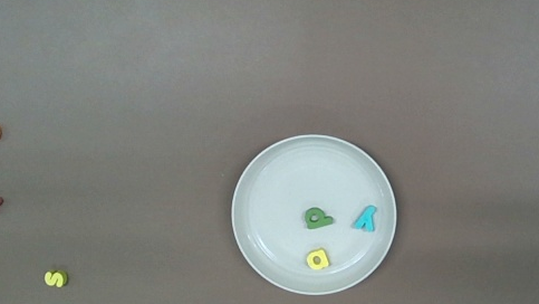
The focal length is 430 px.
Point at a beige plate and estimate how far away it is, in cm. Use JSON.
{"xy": [278, 196], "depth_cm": 53.6}
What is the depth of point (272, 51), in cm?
51.7
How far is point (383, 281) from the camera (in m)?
0.552
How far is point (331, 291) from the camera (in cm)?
53.4
